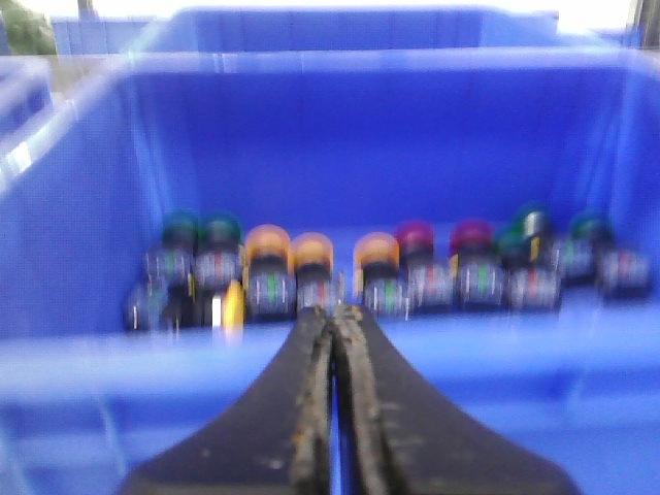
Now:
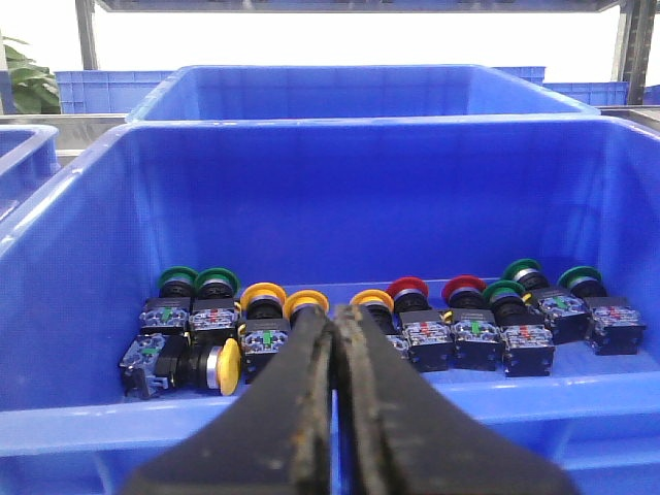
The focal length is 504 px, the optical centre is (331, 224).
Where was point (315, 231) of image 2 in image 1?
[319, 176]
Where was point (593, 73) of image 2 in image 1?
[609, 13]
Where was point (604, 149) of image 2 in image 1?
[622, 90]
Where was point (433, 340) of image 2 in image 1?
[439, 283]
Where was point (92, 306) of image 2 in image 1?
[94, 250]
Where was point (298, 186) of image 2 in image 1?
[302, 128]
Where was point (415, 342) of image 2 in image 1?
[420, 285]
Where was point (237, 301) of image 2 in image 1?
[241, 244]
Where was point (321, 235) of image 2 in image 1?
[326, 180]
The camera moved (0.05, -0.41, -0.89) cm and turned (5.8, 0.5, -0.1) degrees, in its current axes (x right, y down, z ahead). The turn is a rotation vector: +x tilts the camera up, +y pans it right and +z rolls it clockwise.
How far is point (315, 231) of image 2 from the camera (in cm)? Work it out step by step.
Match in image 1: (319, 176)
Lens distortion: small
Without the rotation = (319, 176) rotated by (-5.8, -0.5, 0.1) degrees = (315, 227)
Disparity in y = 227 - 231 = -4 px, too small to triangulate
Estimated depth ≈ 45.7 cm
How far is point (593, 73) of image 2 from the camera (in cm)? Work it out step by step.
Match in image 1: (609, 13)
Lens distortion: small
Without the rotation = (609, 13) rotated by (-5.8, -0.5, 0.1) degrees = (594, 72)
Disparity in x = 594 - 593 = 1 px, too small to triangulate
Estimated depth ≈ 213.9 cm
